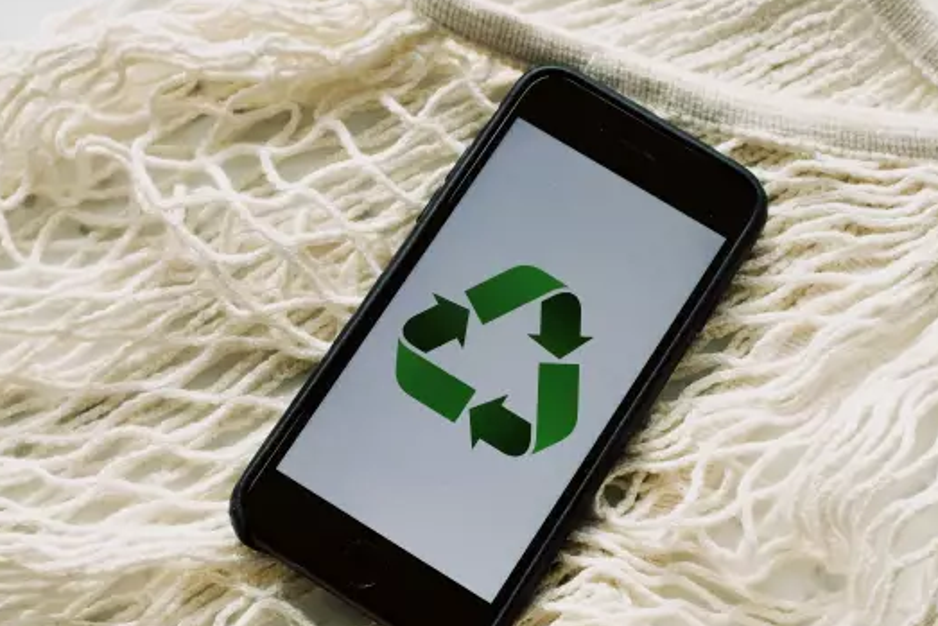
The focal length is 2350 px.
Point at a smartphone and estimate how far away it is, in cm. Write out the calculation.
Location: (503, 363)
Endpoints: (338, 596), (666, 126)
Span in pixels = √((666 − 338)² + (596 − 126)²) = 573 px
Actual span ≈ 14.0 cm
Depth = focal length × actual span ÷ span in pixels = 2350 × 14.0 ÷ 573 = 57.4 cm
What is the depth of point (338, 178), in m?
0.592
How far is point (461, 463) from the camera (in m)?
0.571
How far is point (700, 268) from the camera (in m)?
0.578
